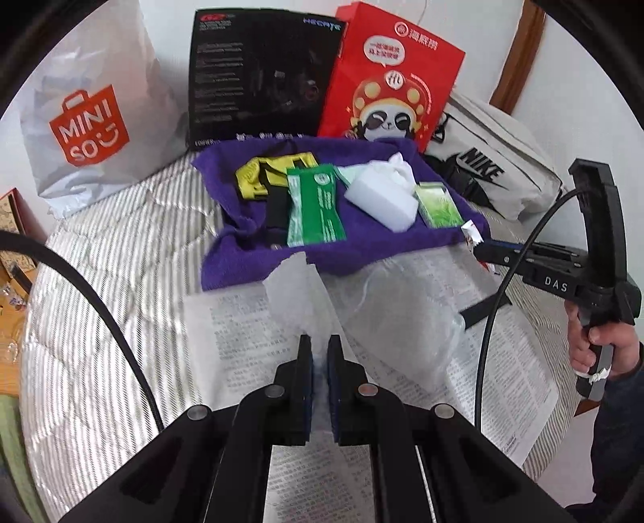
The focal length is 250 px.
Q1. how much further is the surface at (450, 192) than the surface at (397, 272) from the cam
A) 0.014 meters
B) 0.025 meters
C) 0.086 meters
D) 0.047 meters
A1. C

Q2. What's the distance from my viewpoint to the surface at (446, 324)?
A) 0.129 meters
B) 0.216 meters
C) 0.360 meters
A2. B

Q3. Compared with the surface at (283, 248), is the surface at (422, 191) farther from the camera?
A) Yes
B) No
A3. A

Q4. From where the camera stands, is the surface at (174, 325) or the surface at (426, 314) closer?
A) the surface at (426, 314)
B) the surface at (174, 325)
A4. B

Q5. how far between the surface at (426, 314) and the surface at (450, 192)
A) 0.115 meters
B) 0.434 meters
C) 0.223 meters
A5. C

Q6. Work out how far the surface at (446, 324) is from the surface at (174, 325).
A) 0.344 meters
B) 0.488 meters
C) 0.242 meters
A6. C

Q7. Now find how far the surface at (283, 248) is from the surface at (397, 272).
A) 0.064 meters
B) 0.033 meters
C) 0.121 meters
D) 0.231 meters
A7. C

